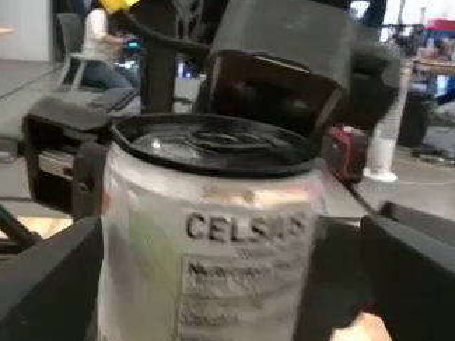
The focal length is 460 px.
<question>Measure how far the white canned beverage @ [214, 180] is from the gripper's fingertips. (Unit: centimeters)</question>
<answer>1.6</answer>
